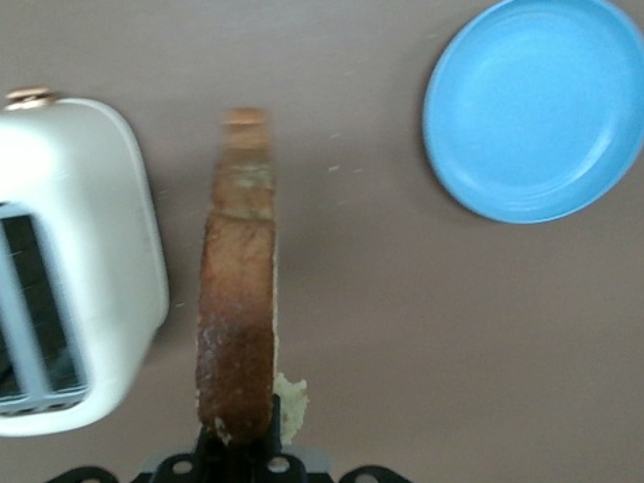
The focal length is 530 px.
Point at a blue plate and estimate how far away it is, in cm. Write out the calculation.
Position in the image: (542, 92)
Edges: (451, 193), (627, 18)
Size in the image = sqrt((627 - 451)^2 + (193 - 18)^2) = 248 px
Real size: about 20.1 cm
Distance = focal length * real size / size in the image = 530 * 20.1 / 248 = 43.0 cm
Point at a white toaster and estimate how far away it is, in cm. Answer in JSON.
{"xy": [18, 221], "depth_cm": 33.6}
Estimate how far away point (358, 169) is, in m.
0.487
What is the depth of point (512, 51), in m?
0.454
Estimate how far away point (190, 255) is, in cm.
50.6
